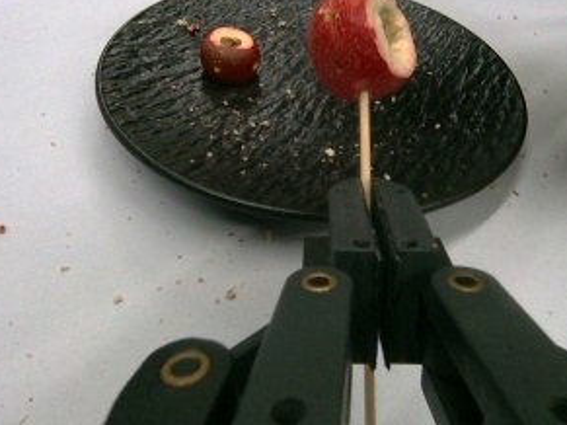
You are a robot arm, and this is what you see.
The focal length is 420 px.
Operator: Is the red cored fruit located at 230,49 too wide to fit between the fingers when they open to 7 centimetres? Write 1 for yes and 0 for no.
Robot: 0
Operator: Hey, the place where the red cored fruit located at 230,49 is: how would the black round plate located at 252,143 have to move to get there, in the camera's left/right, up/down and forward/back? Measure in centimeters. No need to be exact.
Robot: 1 centimetre left, 5 centimetres up, 2 centimetres forward
